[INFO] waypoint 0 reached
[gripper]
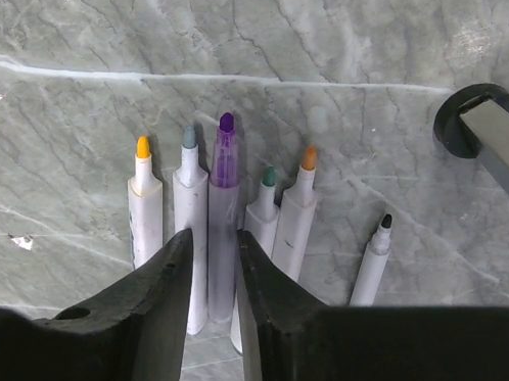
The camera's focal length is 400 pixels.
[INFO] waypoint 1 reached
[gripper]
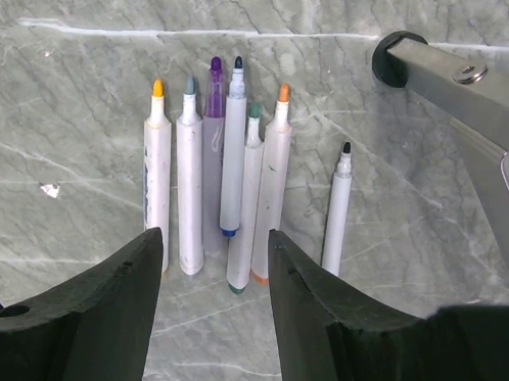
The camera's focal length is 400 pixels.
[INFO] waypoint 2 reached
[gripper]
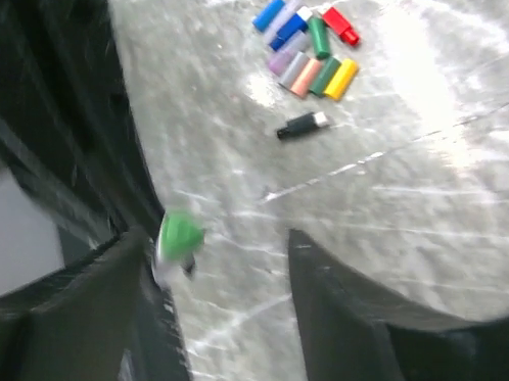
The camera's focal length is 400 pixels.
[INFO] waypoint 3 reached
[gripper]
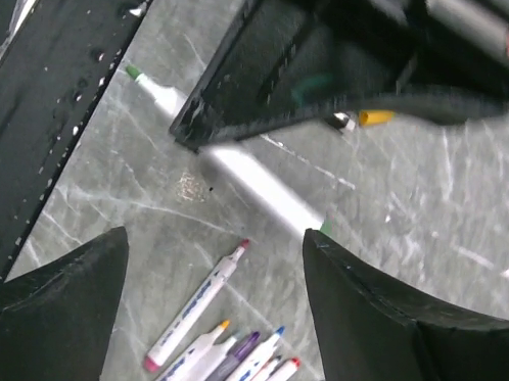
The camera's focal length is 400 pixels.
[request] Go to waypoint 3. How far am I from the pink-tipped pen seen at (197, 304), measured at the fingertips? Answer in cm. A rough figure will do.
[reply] 15cm.
